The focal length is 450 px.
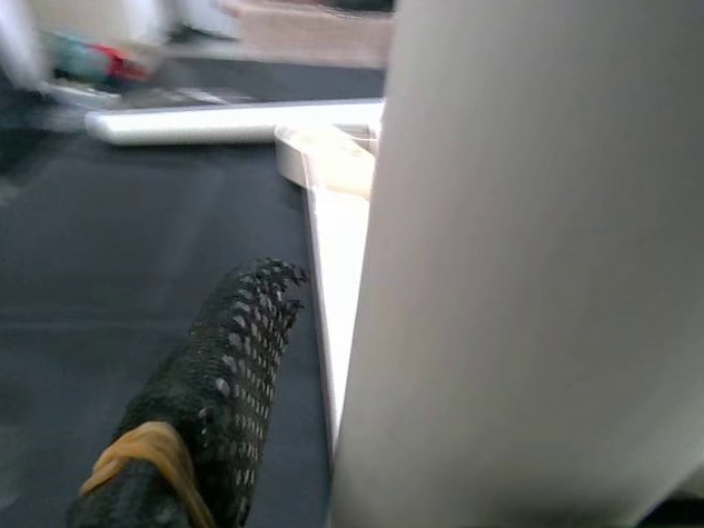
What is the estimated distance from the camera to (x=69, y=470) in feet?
0.708

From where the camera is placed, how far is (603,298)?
50 mm

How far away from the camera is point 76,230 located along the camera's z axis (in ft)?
1.227

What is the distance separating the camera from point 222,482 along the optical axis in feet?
0.201

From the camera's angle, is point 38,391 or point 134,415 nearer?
point 134,415

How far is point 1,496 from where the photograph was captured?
20.6cm

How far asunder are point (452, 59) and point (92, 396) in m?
0.271

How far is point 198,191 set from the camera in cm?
42.7

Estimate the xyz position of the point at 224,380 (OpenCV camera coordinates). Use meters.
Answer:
(-0.018, 0.017, 0.063)

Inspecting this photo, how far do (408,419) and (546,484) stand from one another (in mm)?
20

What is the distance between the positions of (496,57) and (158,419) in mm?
60

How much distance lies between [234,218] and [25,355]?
0.183 metres

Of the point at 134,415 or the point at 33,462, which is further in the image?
the point at 33,462

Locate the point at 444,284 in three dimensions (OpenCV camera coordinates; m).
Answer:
(0.012, 0.003, 0.059)

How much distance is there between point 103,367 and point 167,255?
0.363 feet

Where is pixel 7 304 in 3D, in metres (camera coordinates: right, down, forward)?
(-0.233, 0.027, 0.304)

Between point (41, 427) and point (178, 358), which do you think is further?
point (41, 427)

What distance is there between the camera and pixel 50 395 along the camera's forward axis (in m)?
0.249

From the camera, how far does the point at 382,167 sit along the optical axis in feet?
0.212

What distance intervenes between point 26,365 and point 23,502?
89 millimetres

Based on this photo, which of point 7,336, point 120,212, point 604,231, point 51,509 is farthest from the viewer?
point 120,212

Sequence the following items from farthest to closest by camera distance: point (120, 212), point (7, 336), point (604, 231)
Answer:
point (120, 212) > point (7, 336) > point (604, 231)

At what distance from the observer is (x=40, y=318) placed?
294 mm
